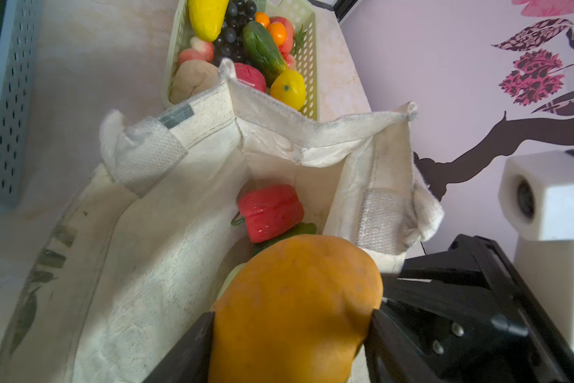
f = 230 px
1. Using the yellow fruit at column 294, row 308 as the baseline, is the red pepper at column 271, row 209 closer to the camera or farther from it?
farther
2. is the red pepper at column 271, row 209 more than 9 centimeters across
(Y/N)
N
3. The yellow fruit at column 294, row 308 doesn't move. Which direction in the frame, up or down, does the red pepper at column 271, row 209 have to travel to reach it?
down
